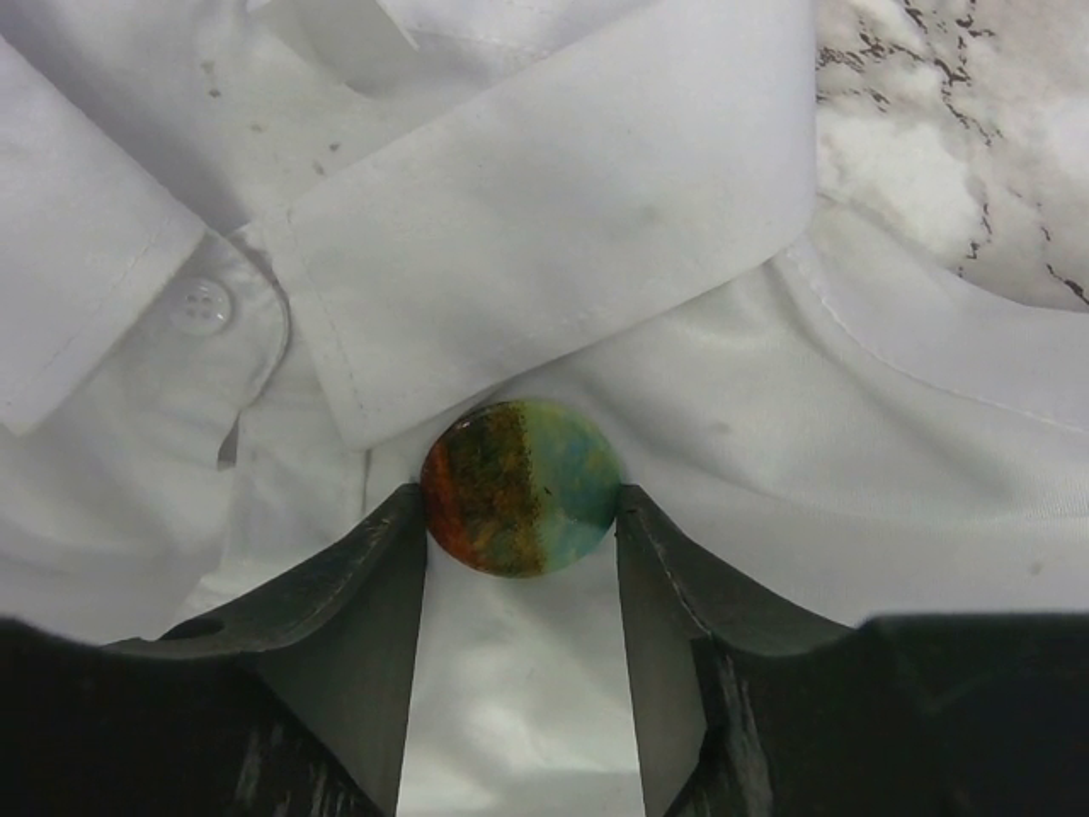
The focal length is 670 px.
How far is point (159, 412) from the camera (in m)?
0.151
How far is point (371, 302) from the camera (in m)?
0.139
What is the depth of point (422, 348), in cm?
14.2
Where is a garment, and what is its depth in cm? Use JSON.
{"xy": [550, 199], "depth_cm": 13.1}
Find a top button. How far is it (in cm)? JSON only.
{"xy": [201, 310], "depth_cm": 14.1}
